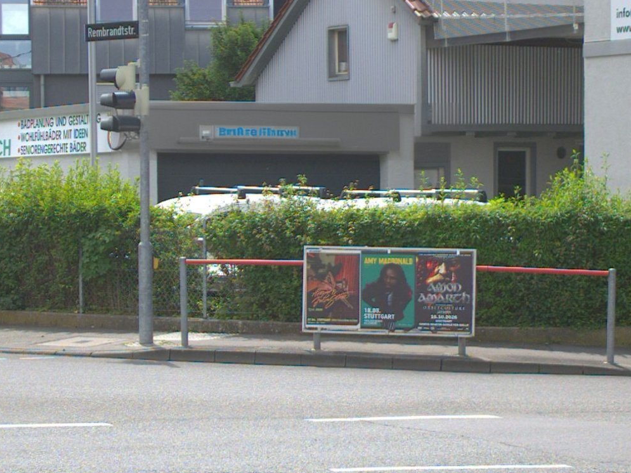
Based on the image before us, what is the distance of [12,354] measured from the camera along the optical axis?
24068 millimetres

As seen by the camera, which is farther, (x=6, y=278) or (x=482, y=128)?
(x=482, y=128)

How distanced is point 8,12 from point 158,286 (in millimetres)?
39601

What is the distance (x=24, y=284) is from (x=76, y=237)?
1.33 metres

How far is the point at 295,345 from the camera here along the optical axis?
23667mm

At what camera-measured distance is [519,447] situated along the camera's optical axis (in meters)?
13.8

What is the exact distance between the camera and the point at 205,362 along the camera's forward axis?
2291 centimetres

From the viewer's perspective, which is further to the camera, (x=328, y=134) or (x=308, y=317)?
(x=328, y=134)

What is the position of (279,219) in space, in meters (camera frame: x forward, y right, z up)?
(25.54, -0.42, 0.20)

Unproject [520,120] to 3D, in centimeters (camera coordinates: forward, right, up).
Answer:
(3816, 358, 201)

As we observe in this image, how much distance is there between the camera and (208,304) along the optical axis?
2637 centimetres

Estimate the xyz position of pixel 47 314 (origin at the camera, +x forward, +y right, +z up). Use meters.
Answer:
(27.68, -3.42, -0.98)

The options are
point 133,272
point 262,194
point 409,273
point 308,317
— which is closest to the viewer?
point 409,273

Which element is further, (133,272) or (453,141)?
(453,141)

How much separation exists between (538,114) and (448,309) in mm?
15735

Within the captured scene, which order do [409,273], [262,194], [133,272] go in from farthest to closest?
1. [262,194]
2. [133,272]
3. [409,273]

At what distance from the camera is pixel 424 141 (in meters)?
37.3

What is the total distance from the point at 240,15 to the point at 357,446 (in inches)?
1898

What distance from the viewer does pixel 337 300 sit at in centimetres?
2339

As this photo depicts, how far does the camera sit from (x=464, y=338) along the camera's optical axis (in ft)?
80.8

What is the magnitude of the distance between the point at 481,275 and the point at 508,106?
50.1 feet

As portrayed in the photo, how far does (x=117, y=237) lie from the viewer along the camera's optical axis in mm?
26770

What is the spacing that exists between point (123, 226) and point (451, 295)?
5.33m
